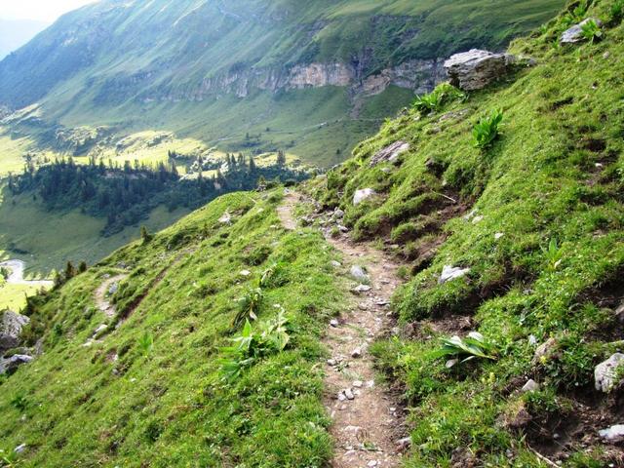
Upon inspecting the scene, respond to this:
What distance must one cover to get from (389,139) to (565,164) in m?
16.8

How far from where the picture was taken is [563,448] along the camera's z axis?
24.0 ft

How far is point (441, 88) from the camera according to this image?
30.8 metres

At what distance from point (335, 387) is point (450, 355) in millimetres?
3179

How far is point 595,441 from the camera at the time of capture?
7.08m

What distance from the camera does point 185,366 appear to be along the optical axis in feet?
52.9

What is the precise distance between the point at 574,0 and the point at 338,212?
25965mm

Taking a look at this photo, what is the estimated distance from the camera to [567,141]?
15273 mm

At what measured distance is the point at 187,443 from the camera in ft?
38.0

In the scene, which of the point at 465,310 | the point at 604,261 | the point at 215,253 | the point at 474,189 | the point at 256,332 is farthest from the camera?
the point at 215,253

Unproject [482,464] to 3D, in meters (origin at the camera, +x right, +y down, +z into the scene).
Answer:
(3.14, 4.26, 7.68)

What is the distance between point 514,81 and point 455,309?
20421 millimetres

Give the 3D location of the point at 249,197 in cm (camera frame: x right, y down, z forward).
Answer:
(-727, -423, 4806)

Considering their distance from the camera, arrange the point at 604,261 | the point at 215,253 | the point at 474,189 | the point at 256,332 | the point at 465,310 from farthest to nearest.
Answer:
the point at 215,253 → the point at 474,189 → the point at 256,332 → the point at 465,310 → the point at 604,261

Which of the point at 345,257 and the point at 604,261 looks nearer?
the point at 604,261

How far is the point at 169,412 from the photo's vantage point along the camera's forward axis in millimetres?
13641

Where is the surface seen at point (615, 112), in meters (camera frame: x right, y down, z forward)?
(11.18, -4.47, 15.30)

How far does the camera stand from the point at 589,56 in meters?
20.8

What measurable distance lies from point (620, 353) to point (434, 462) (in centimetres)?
407

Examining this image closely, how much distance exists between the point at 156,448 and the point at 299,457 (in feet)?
18.7

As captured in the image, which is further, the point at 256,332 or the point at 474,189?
the point at 474,189

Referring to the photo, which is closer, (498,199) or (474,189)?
(498,199)

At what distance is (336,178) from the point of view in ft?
104
